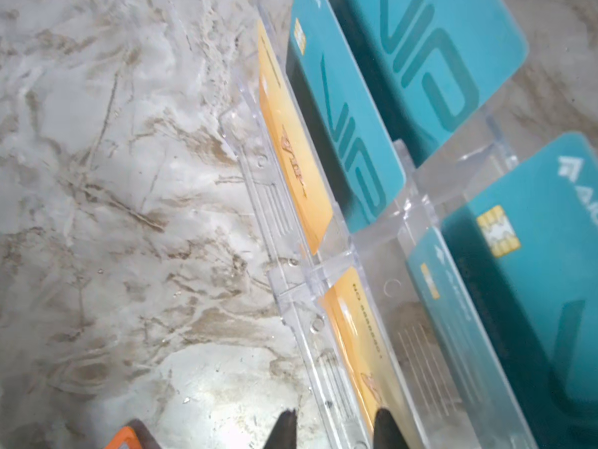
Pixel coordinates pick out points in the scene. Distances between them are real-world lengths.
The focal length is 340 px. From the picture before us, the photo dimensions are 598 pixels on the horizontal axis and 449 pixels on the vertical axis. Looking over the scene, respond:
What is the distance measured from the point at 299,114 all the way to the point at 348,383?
127mm

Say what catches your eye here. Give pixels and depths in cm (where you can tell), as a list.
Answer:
- teal cards [433, 43]: 8.6 cm
- clear rack [309, 335]

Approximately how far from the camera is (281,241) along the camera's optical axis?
200 millimetres

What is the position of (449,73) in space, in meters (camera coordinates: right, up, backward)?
(0.039, 0.036, -0.083)

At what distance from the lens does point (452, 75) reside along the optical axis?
83 mm

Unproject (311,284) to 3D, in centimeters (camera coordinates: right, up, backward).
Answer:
(0.8, -3.2, -18.8)

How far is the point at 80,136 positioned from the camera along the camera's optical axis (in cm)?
27.5

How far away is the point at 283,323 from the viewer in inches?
7.51

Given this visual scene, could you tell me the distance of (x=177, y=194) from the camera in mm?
233

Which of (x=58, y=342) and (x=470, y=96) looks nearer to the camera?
(x=470, y=96)

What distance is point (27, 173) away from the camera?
0.29m

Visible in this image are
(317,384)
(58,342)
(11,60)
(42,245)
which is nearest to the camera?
(317,384)

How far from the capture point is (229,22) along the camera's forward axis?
0.796 ft

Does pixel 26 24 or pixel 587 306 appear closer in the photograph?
pixel 587 306

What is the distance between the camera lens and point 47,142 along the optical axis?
286 millimetres

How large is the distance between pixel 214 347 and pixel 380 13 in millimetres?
180

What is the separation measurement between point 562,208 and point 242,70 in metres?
0.21

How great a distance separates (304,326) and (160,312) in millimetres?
97
